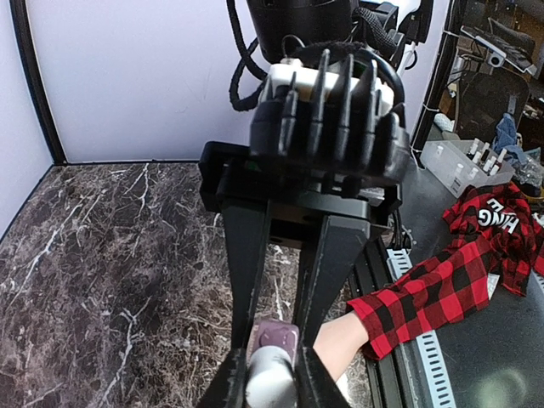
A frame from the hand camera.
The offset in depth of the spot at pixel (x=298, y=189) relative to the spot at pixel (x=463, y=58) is -405 millimeters.
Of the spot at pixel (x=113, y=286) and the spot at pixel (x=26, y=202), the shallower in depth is the spot at pixel (x=113, y=286).
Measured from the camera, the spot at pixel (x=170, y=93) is 622 millimeters away.
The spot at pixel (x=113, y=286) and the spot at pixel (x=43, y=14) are 648 millimeters apart.
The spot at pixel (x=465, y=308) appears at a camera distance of 387 millimeters.
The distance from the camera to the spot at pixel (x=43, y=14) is 445 millimeters.
